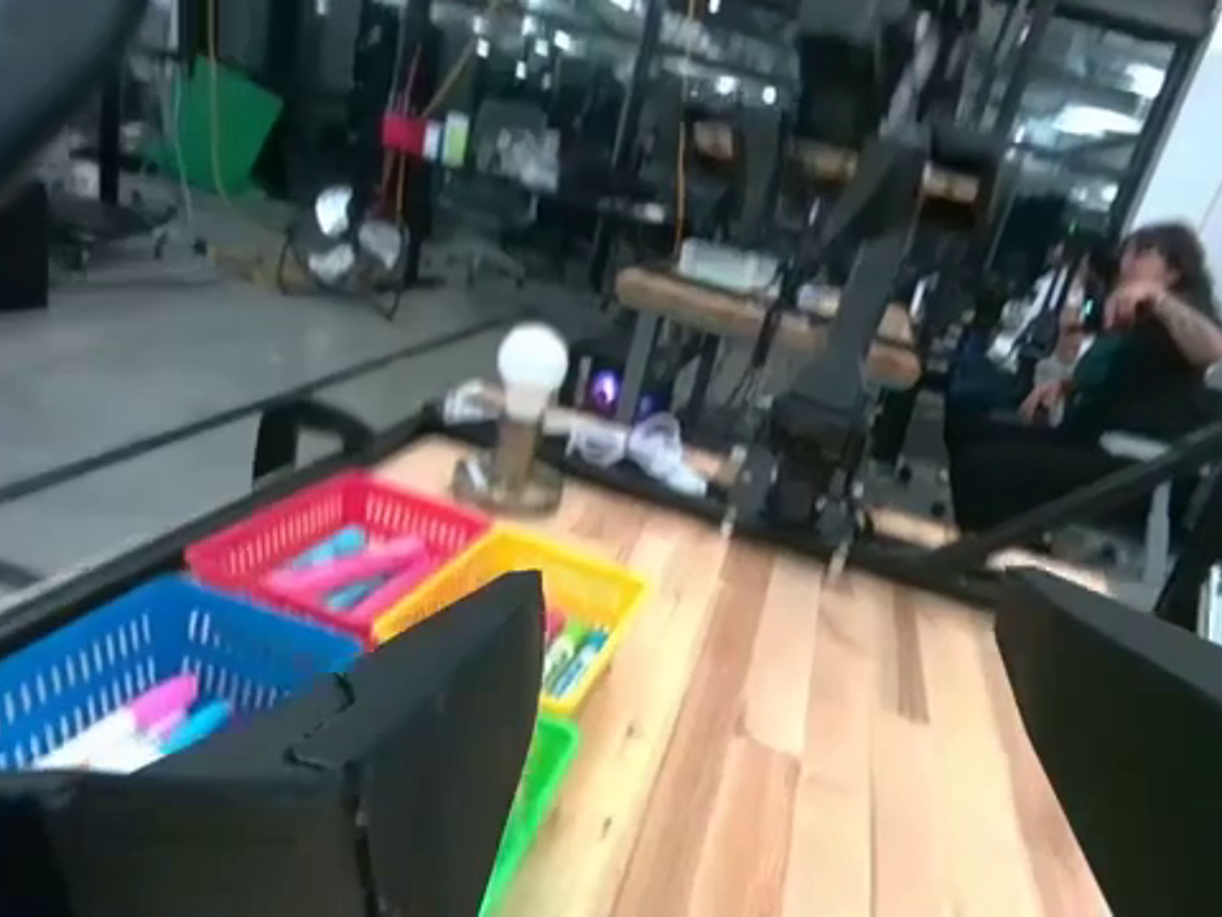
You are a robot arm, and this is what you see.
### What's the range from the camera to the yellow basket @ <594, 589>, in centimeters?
Approx. 55.0cm

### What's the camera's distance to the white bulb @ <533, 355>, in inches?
Approx. 27.2in

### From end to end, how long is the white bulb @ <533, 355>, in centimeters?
Approx. 8.2cm

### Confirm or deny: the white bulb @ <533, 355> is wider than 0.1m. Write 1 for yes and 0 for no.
0

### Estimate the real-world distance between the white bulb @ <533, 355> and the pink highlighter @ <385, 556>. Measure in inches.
Approx. 8.9in

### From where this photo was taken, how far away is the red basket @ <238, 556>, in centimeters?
Approx. 47.9cm

